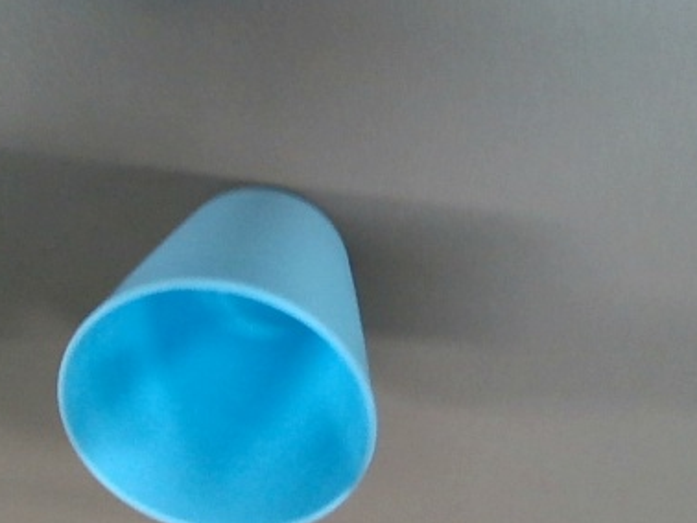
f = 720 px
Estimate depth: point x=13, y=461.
It's roughly 29 cm from the lens.
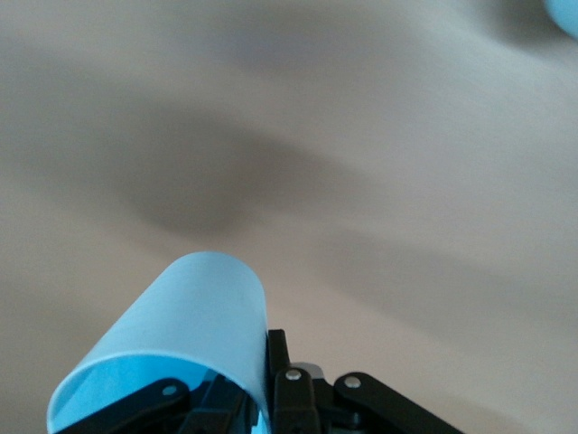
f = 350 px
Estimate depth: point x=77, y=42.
It's roughly 24 cm from the lens.
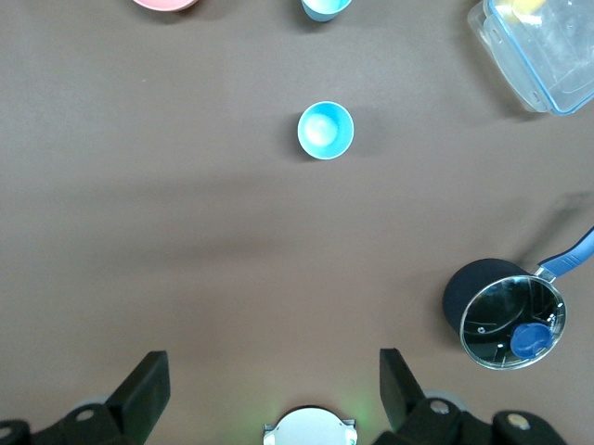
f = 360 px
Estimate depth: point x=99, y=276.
It's roughly 62 cm from the lens.
